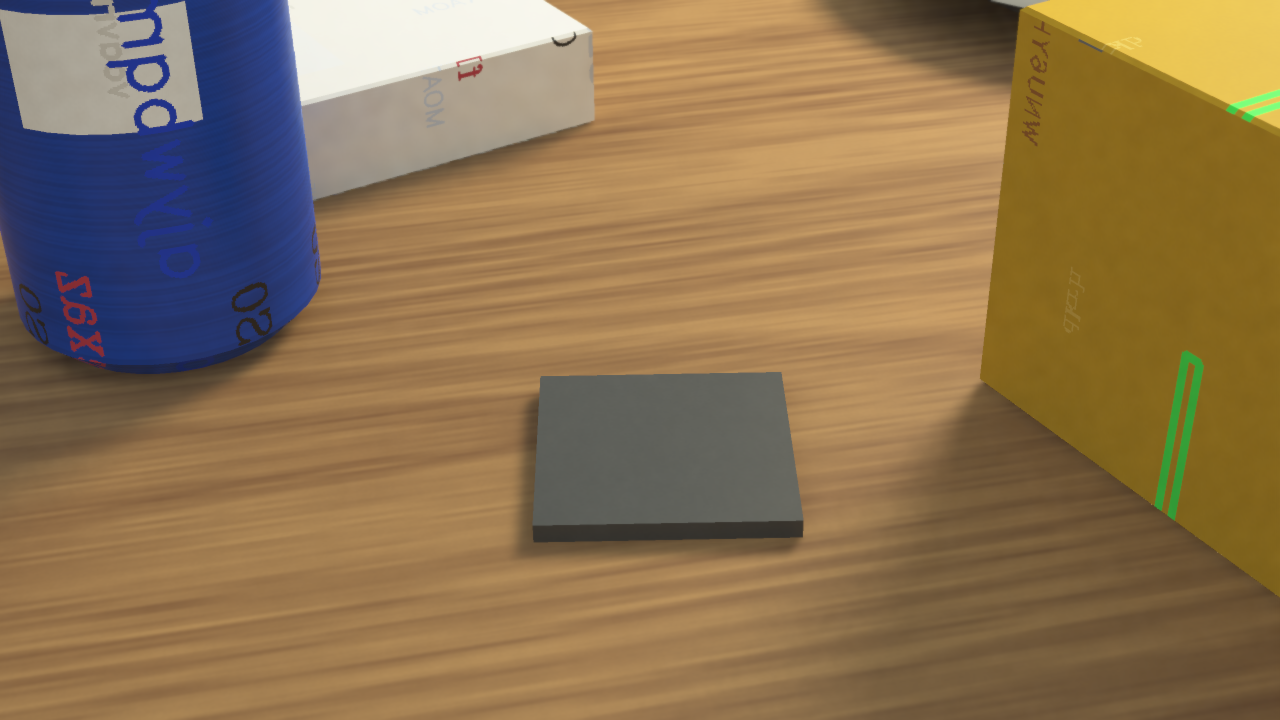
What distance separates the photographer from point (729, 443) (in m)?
0.338

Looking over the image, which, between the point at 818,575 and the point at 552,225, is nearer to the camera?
the point at 818,575

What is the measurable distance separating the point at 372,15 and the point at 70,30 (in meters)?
0.144

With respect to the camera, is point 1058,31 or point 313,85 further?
point 313,85

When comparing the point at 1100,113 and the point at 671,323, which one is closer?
the point at 1100,113

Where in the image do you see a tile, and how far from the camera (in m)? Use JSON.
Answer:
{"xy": [664, 458], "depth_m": 0.334}

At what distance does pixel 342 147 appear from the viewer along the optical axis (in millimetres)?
425

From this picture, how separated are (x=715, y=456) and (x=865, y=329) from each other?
60 millimetres

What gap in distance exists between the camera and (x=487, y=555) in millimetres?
317

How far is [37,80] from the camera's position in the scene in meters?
0.327

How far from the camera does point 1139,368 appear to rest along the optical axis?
1.045 ft

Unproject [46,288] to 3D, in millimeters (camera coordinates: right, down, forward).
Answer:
(-116, -14, 354)

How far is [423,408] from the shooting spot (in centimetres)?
35.5

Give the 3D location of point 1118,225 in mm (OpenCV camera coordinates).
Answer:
(82, -23, 313)

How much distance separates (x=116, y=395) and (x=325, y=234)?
2.86 inches

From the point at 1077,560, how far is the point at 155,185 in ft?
0.592

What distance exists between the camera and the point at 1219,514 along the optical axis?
31.1 cm

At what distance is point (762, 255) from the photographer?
0.405 m
